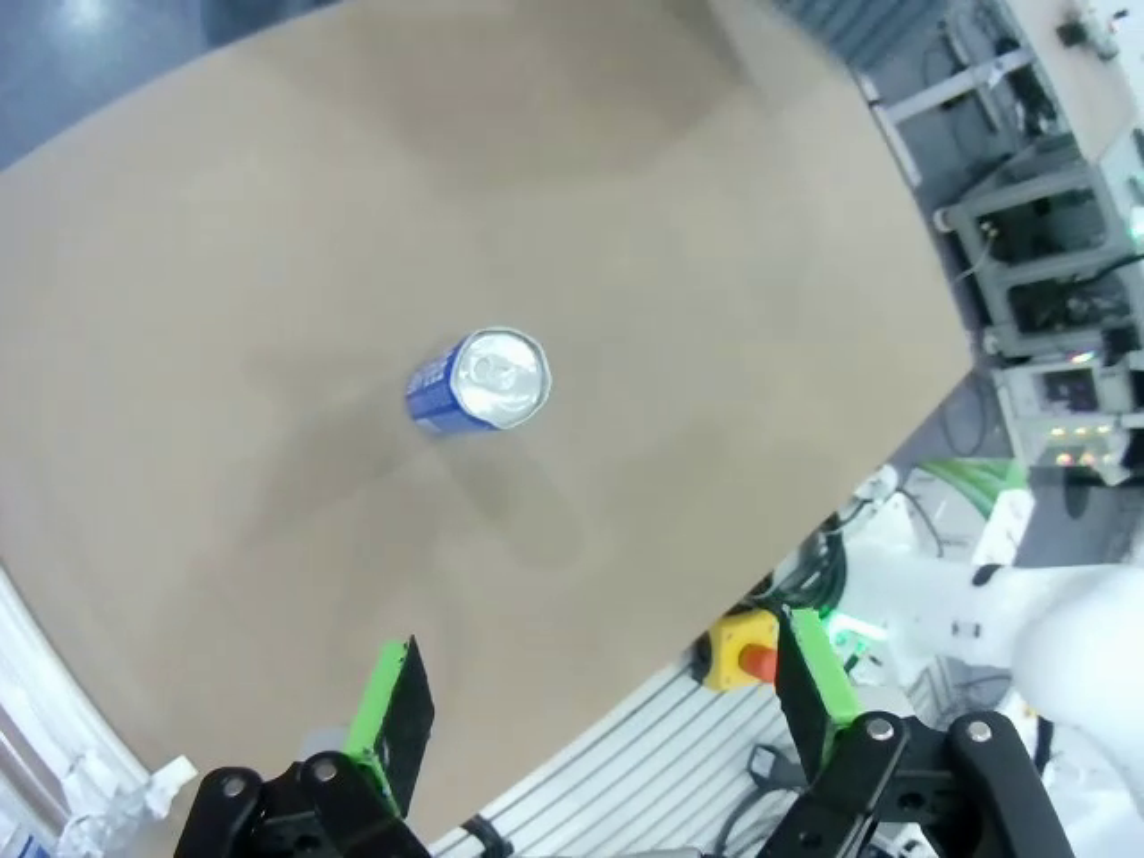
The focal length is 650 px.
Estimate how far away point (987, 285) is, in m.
2.050
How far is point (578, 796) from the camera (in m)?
0.621
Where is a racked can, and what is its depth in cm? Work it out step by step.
Pixel: (490, 383)
Edges: (453, 347), (506, 428)
Size in the image = sqrt((506 - 453)**2 + (428 - 347)**2) = 97 px
Physical size ~ 4.7 cm
Distance = focal length * physical size / size in the image = 650 * 4.7 / 97 = 31.5 cm
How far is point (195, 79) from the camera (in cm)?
35.9
